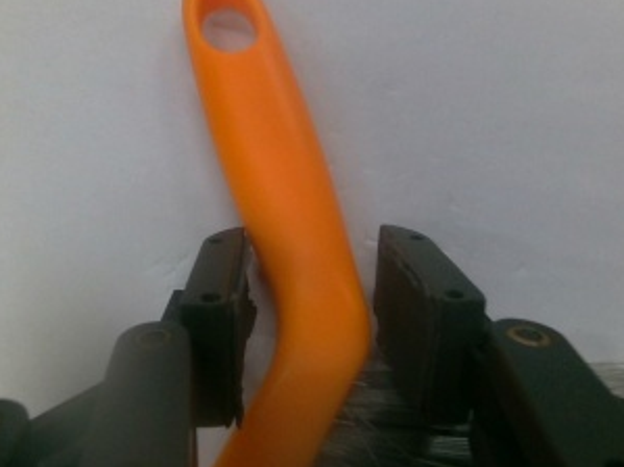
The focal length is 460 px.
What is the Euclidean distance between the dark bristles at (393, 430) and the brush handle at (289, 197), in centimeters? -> 4.7
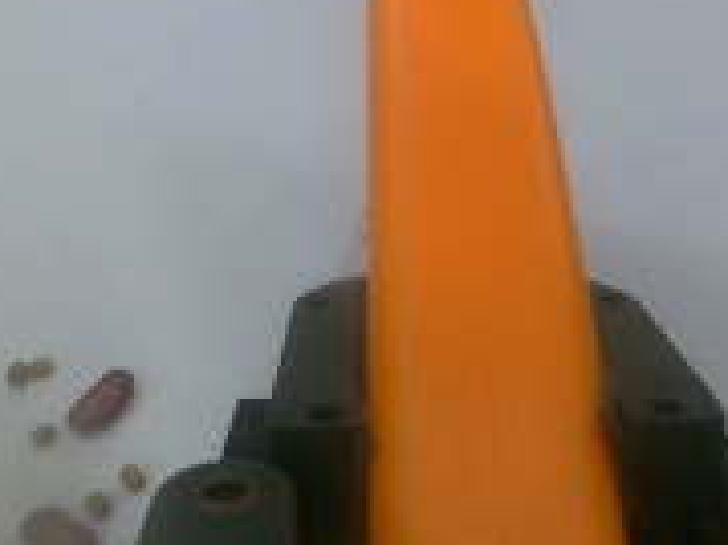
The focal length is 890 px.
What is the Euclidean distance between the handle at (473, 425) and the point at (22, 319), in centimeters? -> 14.6
